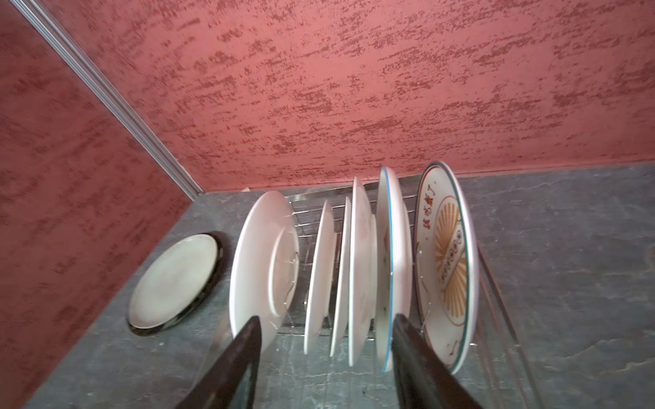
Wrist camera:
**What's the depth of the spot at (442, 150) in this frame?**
0.468 meters

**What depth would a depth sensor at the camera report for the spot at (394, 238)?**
0.180 meters

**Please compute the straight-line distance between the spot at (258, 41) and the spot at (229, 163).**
0.354 meters

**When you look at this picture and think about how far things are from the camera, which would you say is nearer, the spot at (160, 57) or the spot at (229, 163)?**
the spot at (160, 57)

